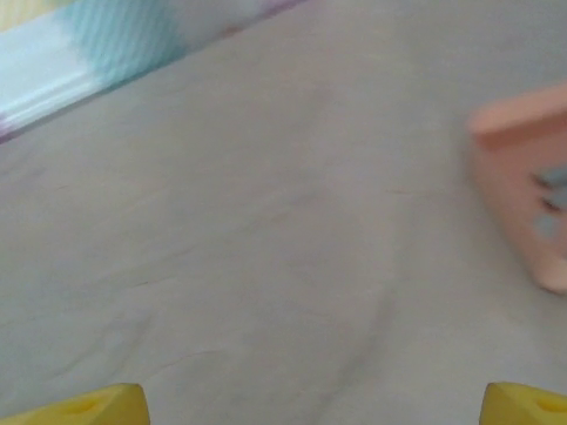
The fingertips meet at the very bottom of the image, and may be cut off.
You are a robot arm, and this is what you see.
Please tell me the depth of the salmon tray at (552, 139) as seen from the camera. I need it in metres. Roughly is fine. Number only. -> 0.34
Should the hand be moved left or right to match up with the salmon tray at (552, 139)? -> right
